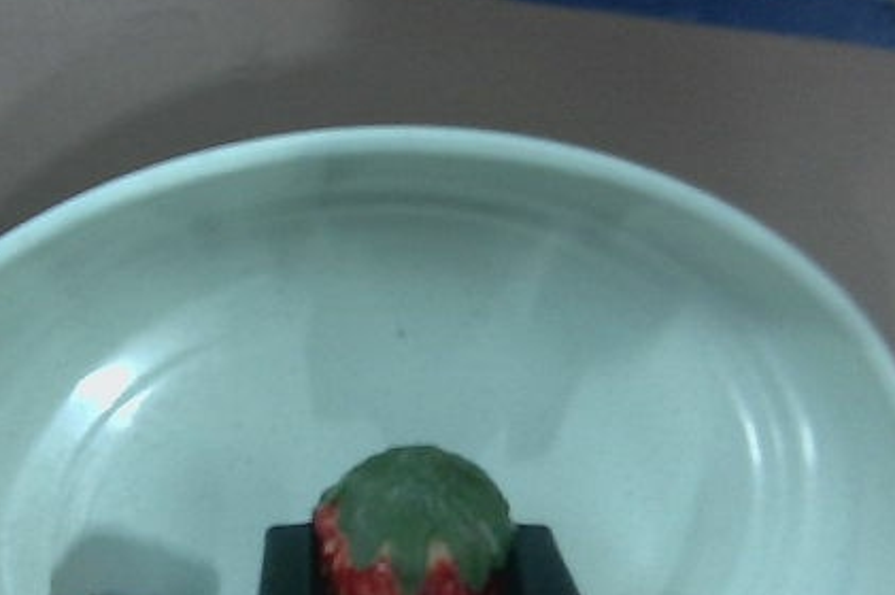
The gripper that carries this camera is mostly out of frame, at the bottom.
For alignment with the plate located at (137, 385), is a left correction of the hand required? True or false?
true
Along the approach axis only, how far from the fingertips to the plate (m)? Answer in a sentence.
Looking down the gripper's axis, the fingertips are behind the plate by 0.007 m.
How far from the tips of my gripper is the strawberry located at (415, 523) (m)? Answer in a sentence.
The strawberry located at (415, 523) lies roughly 0.023 m from the fingertips.
